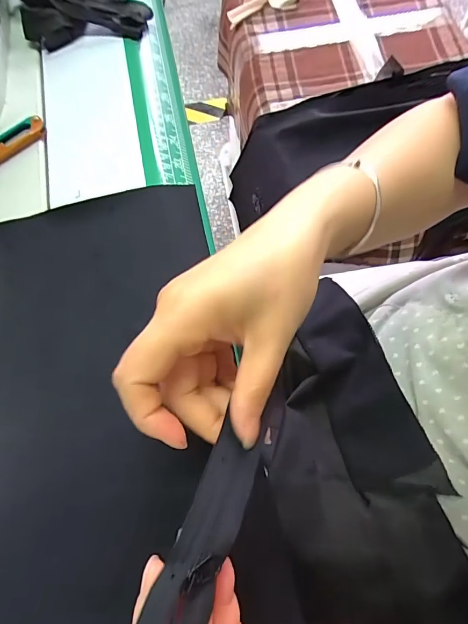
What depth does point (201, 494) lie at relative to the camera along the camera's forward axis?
0.551 feet

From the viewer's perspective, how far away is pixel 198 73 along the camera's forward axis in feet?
4.444

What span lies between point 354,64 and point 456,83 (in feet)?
1.870

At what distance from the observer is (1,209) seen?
304mm

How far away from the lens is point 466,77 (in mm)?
259

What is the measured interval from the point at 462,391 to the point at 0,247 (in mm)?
368

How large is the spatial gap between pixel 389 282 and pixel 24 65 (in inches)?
15.96

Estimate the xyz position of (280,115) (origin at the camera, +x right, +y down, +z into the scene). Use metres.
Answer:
(0.079, -0.329, 0.672)

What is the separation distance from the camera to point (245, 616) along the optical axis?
0.249 meters

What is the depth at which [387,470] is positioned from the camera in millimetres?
313

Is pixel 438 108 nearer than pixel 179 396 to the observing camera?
No

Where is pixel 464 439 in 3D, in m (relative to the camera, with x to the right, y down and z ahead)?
(0.175, 0.098, 0.278)

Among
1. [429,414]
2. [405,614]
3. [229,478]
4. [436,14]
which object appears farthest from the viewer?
[436,14]

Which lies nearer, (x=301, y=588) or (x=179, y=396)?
(x=179, y=396)

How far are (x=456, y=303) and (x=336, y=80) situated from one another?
586 mm

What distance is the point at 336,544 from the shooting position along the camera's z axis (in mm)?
283

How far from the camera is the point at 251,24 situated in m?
0.776

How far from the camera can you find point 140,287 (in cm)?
27.2

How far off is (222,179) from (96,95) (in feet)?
2.794

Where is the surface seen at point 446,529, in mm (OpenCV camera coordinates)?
(165, 170, 280)

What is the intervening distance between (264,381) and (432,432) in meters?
0.202

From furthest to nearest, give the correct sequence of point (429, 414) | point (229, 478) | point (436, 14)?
point (436, 14) → point (429, 414) → point (229, 478)

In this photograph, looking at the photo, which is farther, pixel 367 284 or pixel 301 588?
pixel 367 284
